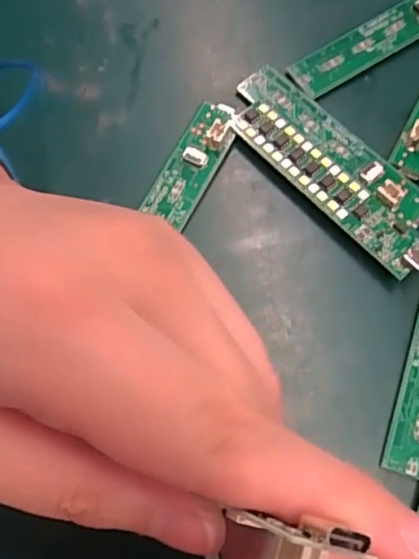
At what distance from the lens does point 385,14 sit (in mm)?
225

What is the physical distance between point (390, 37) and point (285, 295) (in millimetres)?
114

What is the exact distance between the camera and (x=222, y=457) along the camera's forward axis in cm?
8.8

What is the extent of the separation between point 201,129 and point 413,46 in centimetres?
9.3

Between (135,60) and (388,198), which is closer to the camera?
(388,198)

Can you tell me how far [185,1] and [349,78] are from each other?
0.250 ft

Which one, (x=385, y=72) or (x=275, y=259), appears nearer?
(x=275, y=259)

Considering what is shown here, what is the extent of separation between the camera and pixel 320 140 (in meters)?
0.21

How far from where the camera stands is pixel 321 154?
203 mm

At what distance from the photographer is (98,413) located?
86mm

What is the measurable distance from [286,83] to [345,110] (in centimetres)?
2.5

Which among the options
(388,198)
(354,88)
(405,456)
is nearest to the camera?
(405,456)

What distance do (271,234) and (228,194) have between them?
0.071 ft

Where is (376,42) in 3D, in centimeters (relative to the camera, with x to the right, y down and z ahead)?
(6.5, -9.3, 22.2)

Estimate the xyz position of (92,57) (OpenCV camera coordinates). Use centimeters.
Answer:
(-4.6, -8.7, 22.2)

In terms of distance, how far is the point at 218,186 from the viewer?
8.11 inches

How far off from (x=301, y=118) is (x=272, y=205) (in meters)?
0.04

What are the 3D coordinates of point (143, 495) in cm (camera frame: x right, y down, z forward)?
(-1.2, 4.0, 10.1)

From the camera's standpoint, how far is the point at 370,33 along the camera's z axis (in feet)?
0.73

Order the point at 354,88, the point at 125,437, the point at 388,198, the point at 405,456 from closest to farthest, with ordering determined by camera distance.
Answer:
the point at 125,437 < the point at 405,456 < the point at 388,198 < the point at 354,88

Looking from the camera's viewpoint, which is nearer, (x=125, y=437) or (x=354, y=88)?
(x=125, y=437)

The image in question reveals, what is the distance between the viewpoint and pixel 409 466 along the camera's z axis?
17.1cm

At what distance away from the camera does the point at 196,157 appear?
0.20 meters
